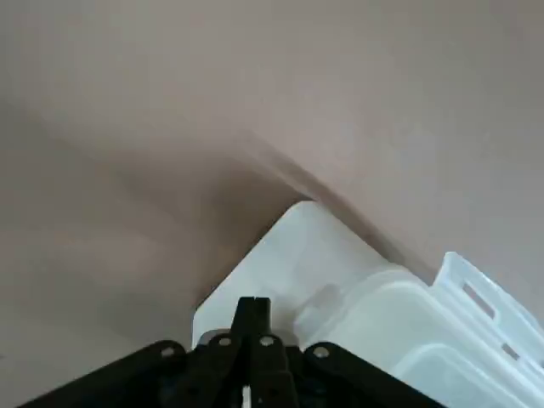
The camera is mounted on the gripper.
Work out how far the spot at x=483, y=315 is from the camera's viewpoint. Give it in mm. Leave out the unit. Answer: 158
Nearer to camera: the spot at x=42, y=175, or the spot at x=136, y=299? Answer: spot at x=42, y=175
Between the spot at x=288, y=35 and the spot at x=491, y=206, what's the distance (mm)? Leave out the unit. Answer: 225
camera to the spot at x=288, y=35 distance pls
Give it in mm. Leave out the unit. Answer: 192
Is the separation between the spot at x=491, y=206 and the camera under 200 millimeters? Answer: no
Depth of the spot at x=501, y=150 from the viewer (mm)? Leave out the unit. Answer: 262
